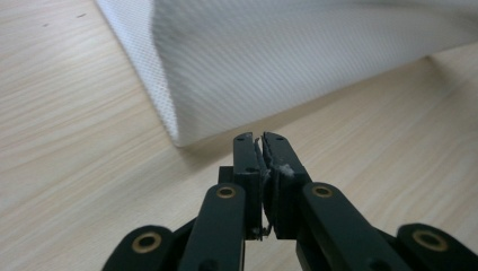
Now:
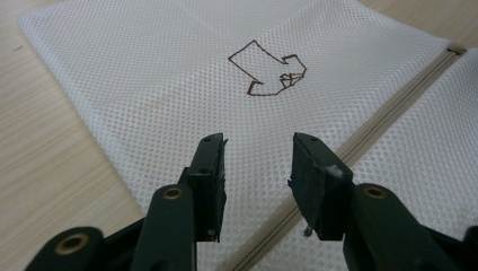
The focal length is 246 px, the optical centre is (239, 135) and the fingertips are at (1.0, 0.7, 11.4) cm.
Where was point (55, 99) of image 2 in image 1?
[118, 64]
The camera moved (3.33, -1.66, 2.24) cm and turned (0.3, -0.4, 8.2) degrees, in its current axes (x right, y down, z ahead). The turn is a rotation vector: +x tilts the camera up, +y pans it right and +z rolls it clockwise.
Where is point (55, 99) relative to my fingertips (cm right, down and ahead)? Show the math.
Same point in image 1: (118, 64)
Lens distortion: small
Without the rotation = (118, 64) rotated by (-0.3, 0.4, -8.2) degrees = (112, 83)
Shift in x = 112 − 55 = 57 px
Pixels from centre = 112 − 239 = -127 px
Depth = (focal length × move right − pixels from centre × move ahead) ÷ shift = (246 × 3.33 − (-127) × 2.24) ÷ 57 = (819.18 − (-284.48)) ÷ 57 = 1103.66 ÷ 57 = 19.4 cm
Right of the camera ≈ -14.7 cm
Down from the camera ≈ -2.8 cm
Offset = (right, down, depth) − fingertips = (-14.7, -2.8, 19.4) − (1.0, 0.7, 11.4) = (-15.7, -3.5, 8.0) cm
Is that point where the fingertips would close? no
